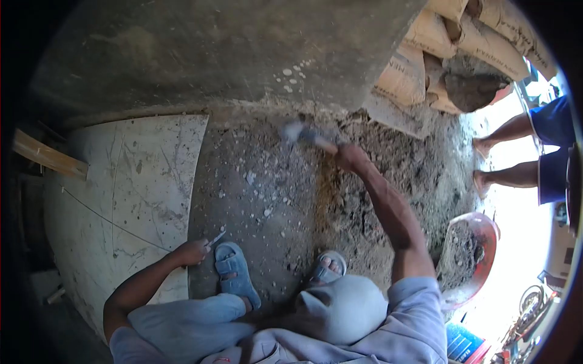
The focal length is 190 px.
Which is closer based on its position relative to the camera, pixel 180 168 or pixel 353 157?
pixel 353 157

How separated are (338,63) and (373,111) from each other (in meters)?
0.270

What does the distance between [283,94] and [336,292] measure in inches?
15.70

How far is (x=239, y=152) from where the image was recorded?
60.8 centimetres

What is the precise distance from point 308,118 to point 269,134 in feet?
0.466

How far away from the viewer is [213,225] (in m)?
0.592

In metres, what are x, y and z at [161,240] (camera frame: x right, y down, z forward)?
(-0.508, 0.190, 0.550)

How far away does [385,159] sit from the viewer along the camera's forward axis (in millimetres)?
584

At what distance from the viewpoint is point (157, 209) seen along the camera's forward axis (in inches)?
21.78

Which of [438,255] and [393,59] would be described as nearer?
[393,59]

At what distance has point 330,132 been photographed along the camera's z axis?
0.593 meters

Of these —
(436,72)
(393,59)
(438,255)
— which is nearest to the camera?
(393,59)

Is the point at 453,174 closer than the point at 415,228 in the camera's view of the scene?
No

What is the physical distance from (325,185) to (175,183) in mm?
518

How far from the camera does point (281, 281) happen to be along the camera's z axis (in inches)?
22.70

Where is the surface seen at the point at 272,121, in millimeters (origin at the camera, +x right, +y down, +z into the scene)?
(-84, -233, 600)

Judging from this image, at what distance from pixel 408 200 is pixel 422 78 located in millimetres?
424

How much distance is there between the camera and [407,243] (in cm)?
28.3

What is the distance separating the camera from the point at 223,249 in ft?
1.788

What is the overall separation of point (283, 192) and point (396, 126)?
0.416 meters

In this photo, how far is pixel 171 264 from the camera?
34.8 cm

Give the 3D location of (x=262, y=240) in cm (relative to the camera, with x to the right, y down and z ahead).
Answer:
(-11.2, 16.4, 58.5)

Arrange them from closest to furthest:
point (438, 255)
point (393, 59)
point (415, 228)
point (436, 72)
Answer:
1. point (415, 228)
2. point (393, 59)
3. point (436, 72)
4. point (438, 255)
